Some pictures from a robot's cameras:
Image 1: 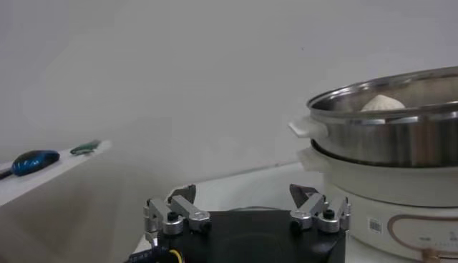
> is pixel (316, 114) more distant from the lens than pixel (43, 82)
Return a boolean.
false
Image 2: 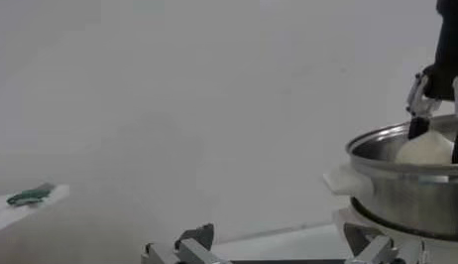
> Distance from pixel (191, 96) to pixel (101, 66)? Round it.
Close to 0.18 metres.
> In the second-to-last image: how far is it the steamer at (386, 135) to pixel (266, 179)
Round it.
Estimated: 0.41 metres.
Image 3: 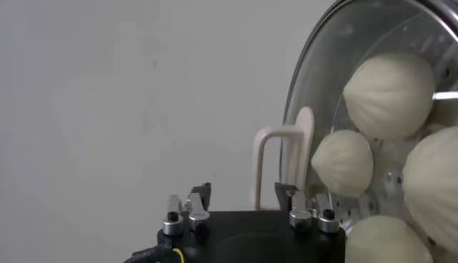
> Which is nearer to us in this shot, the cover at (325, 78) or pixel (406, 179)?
Pixel (406, 179), it seems.
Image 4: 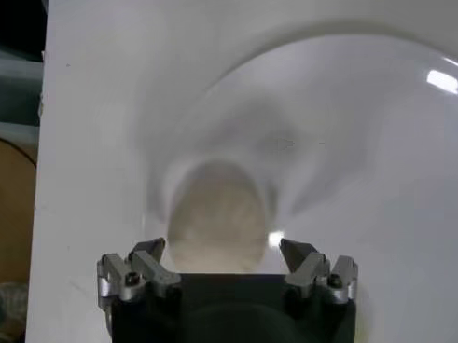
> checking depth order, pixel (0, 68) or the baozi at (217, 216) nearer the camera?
It's the baozi at (217, 216).
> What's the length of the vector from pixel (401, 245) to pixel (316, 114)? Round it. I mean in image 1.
My estimate is 0.21 metres.
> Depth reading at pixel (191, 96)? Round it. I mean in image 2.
Depth: 0.68 metres.
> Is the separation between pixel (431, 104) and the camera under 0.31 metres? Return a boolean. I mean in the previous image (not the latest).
true
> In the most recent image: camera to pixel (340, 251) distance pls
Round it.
The camera is 0.26 metres from pixel (340, 251).
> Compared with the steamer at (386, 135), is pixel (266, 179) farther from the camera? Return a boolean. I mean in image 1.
true
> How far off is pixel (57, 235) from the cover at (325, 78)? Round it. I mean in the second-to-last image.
Looks like 0.60 metres.
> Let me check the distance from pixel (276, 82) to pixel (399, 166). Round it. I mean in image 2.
Approximately 0.39 metres.
